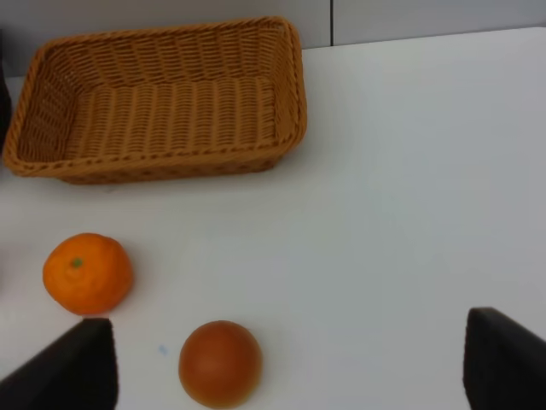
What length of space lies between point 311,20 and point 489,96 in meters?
0.21

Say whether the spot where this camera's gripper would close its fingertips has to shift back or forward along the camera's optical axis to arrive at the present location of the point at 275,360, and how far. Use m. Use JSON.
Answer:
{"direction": "forward", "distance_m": 0.317}

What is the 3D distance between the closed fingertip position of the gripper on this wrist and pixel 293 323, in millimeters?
340

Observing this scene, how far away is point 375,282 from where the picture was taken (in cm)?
46.4

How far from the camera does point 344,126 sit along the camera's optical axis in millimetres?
560

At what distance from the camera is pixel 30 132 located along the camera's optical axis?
525 millimetres

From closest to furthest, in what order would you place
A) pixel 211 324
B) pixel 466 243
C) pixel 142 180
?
pixel 211 324
pixel 466 243
pixel 142 180

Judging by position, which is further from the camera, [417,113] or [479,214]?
[417,113]

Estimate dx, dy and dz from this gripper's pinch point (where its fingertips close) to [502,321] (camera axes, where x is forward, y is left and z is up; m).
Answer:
(-0.013, -0.044, 0.006)

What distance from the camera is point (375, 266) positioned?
473mm

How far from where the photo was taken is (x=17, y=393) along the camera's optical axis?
0.09m

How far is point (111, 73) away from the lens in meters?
0.60

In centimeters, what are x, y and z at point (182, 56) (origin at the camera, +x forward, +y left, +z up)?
(58.9, 10.4, 16.9)

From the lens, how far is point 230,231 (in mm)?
506

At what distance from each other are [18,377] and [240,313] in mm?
376

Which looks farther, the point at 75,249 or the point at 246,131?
the point at 246,131

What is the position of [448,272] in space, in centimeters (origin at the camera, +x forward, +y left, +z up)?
(46.3, -15.3, -5.8)

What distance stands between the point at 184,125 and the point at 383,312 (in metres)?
0.29

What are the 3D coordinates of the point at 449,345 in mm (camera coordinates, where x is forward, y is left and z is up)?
(430, -142, -114)

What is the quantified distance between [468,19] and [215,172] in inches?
13.43

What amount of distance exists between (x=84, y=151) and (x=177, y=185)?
113mm

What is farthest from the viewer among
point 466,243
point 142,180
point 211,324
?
point 142,180

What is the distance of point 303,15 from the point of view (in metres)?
0.59

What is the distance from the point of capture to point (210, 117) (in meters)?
0.57

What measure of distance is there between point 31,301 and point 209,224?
17.7 centimetres

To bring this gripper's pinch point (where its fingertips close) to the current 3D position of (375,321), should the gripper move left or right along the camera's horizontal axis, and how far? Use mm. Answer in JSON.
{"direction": "right", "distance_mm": 83}

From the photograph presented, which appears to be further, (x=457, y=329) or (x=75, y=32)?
(x=75, y=32)
